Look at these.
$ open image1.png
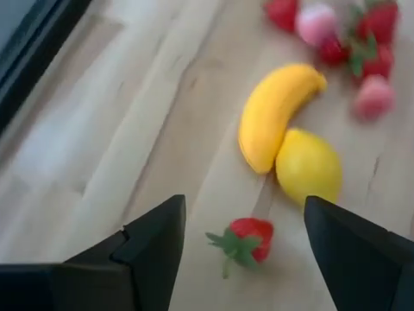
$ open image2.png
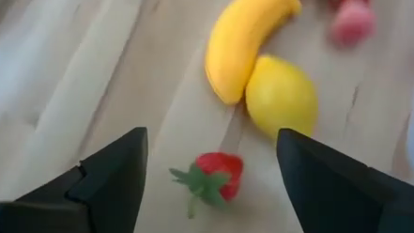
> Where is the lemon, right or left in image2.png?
Right
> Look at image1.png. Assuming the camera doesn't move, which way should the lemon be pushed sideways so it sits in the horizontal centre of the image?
Left
